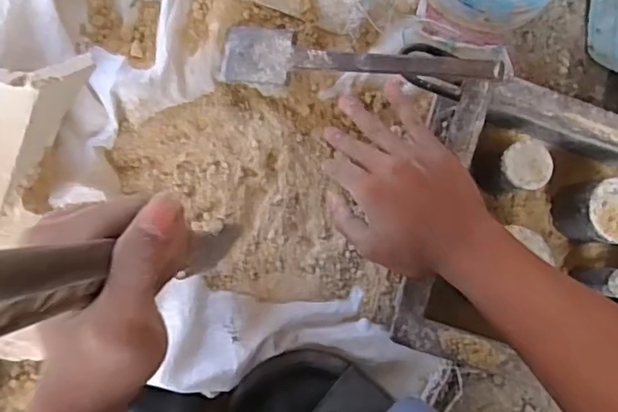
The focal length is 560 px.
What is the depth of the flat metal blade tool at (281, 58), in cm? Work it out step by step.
Edge pixels: (223, 53), (501, 78)
Physical size across the view: about 25.8 cm
Size in pixels = sqrt((501 - 223)^2 + (78 - 53)^2) = 279 px
Depth = focal length * physical size / size in pixels = 560 * 25.8 / 279 = 51.8 cm
